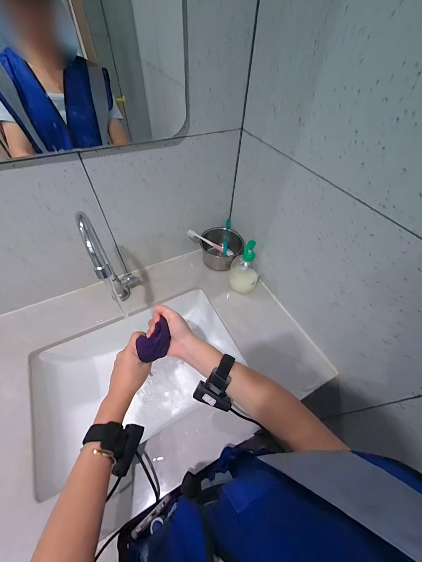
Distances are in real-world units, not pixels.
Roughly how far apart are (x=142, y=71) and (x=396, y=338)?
139.8cm

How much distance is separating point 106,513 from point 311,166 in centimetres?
69.5

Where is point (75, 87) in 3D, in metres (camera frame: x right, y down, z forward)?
(-0.480, -0.686, 0.764)

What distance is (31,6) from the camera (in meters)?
0.61

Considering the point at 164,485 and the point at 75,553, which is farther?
the point at 164,485

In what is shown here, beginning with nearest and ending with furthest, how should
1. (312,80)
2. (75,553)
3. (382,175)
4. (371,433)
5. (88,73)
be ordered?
1. (75,553)
2. (382,175)
3. (312,80)
4. (371,433)
5. (88,73)

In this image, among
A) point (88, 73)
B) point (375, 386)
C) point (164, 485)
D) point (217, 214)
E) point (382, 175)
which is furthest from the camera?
point (88, 73)

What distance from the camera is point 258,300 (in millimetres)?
656

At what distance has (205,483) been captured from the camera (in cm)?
36.8

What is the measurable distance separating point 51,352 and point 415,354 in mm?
786

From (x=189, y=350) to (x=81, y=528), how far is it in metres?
0.25

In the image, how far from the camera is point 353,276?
15.82 inches

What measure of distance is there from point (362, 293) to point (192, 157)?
1.526ft

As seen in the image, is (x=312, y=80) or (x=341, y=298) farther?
(x=341, y=298)

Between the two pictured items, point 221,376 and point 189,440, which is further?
point 189,440

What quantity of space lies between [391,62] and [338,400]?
645 mm

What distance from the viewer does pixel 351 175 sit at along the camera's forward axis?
340 mm

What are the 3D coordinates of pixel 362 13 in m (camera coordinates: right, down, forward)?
(0.182, -0.323, 0.259)

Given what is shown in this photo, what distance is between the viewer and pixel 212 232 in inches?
27.89

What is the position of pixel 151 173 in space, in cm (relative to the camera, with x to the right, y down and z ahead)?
(-13.7, -24.6, 49.3)

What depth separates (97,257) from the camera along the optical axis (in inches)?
13.79

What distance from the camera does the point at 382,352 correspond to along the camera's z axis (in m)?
0.40

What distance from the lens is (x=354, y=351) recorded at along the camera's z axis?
459 millimetres
